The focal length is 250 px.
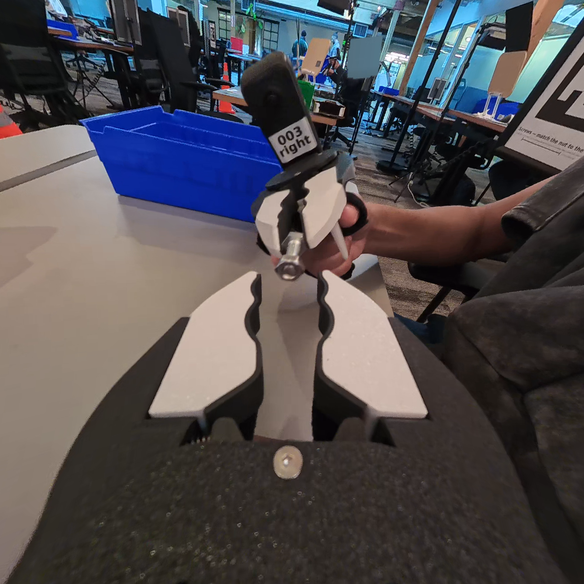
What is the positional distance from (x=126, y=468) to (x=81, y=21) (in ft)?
16.09

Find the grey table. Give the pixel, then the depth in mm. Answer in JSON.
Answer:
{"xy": [95, 268], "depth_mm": 284}

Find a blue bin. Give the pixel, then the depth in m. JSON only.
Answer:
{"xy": [183, 164], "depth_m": 0.356}

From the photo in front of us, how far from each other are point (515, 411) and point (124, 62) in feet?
13.36

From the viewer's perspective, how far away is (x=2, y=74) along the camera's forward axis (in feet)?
6.01

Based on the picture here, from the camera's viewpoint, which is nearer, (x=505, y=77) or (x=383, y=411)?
(x=383, y=411)

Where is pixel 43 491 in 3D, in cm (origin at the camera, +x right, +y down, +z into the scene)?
(-14.8, 11.9, 14.6)

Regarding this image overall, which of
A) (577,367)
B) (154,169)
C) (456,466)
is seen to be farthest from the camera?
(154,169)

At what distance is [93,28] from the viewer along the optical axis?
288.9 centimetres

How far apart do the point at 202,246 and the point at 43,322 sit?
0.18 m

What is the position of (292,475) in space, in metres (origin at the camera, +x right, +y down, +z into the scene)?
(0.000, 0.039, 0.052)

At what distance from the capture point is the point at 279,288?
31.1 cm

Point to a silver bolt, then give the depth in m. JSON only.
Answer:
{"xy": [292, 252], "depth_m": 0.138}

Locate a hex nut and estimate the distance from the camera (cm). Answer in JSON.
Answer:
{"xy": [288, 270], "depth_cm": 13.2}

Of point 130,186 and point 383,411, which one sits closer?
point 383,411

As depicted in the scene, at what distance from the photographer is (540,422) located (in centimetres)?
20.0

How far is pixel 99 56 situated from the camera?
393.1cm

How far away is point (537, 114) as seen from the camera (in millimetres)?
563

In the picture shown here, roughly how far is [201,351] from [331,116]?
5.905 ft

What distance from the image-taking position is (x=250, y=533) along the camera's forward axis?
40mm

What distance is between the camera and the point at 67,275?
269mm
